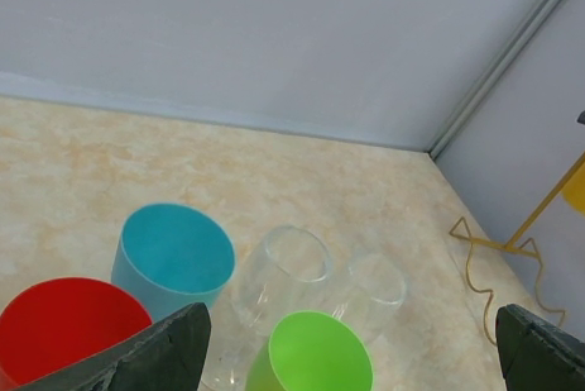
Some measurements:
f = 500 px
### Considering only the image's vertical axis, to reach the green cup near (311,368), which way does the blue cup near (173,263) need to move? Format: JSON
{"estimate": "down"}

### Which way across the photo must the blue cup near (173,263) be dragged so that it reaches the green cup near (311,368)? Answer right or left. Format: JSON
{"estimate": "right"}

### Moving left or right — which one takes the gripper toward the red cup near (63,320)? Format: JSON
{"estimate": "left"}

